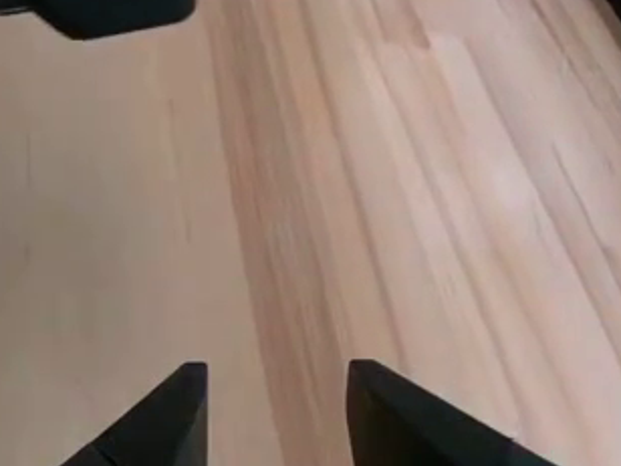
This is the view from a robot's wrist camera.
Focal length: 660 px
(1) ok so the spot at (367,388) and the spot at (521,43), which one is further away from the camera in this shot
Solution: the spot at (521,43)
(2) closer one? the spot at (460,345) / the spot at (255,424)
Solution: the spot at (255,424)
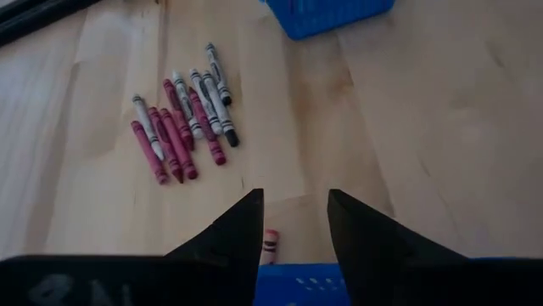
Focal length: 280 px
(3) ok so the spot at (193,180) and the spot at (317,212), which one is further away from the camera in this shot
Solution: the spot at (193,180)
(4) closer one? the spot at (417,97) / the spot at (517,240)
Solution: the spot at (517,240)
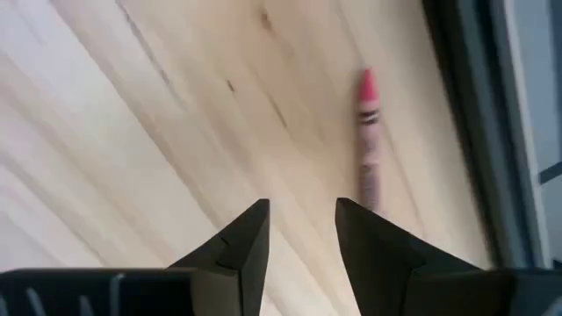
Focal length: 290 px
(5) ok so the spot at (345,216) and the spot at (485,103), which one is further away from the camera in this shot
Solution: the spot at (485,103)
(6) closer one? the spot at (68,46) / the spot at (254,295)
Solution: the spot at (254,295)
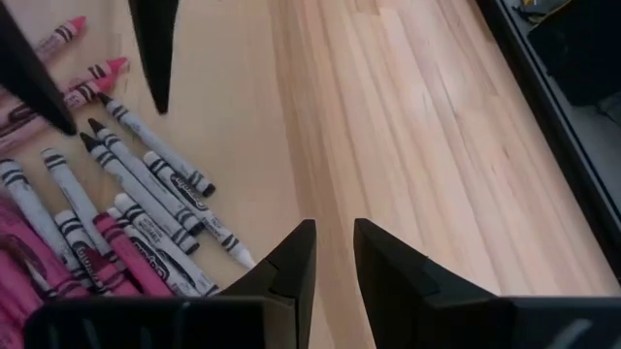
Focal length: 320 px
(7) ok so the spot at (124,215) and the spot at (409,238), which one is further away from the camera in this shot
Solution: the spot at (409,238)
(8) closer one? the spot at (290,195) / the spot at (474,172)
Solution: the spot at (290,195)
